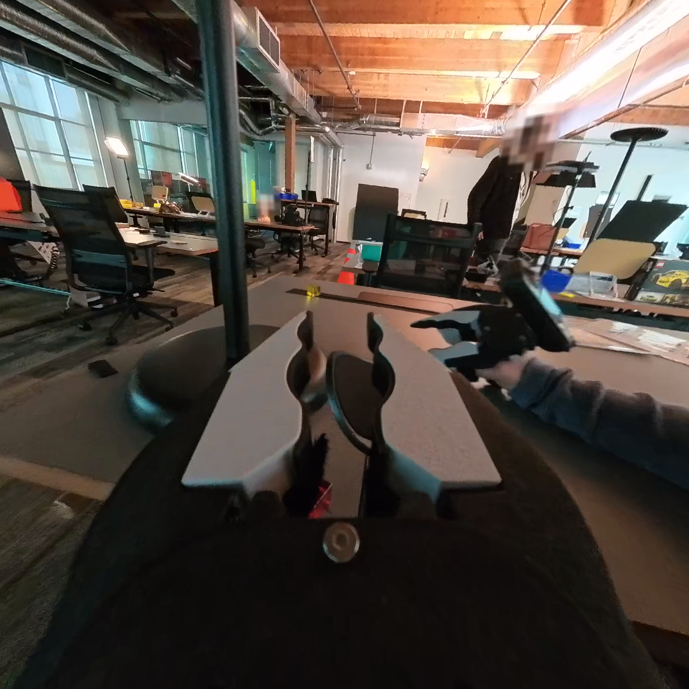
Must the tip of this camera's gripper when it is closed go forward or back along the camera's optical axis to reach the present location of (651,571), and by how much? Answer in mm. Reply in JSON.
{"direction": "forward", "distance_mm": 58}

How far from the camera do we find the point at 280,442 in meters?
0.072

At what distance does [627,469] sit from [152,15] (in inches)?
253.30

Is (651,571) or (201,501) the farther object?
(651,571)

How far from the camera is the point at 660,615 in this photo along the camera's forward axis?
18.6 centimetres

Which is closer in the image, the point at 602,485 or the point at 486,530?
the point at 486,530

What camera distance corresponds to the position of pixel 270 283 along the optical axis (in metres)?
0.823

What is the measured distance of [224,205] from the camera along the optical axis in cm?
29.0

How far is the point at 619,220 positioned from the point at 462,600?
7.430 ft

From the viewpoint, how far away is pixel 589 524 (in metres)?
0.241

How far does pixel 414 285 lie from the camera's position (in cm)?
159.2

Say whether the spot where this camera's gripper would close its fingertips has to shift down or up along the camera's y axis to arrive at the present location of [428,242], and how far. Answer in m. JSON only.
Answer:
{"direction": "up", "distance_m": 0.481}

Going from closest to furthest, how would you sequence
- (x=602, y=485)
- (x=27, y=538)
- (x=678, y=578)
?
(x=678, y=578), (x=602, y=485), (x=27, y=538)

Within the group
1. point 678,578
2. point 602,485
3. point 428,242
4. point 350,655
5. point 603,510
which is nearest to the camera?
point 350,655

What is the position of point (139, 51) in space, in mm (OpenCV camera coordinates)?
(-3201, -4560, 4504)

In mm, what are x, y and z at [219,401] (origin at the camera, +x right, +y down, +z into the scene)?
(-36, 16, 83)

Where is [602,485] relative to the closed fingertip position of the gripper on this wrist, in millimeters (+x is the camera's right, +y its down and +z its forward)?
(248, 151, 126)

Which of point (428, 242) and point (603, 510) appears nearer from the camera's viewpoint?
point (603, 510)

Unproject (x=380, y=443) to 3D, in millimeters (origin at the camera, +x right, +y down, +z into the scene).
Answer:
(9, 25, 75)

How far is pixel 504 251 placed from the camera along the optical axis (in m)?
3.871

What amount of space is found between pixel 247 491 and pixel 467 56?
21.139 feet

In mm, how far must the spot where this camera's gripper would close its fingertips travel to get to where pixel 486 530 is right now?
113

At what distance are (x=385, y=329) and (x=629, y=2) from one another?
554.2cm

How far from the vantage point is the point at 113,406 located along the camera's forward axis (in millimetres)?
315

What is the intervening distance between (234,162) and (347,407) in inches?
10.22

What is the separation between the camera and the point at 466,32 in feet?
13.608

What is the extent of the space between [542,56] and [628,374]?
614.0 cm
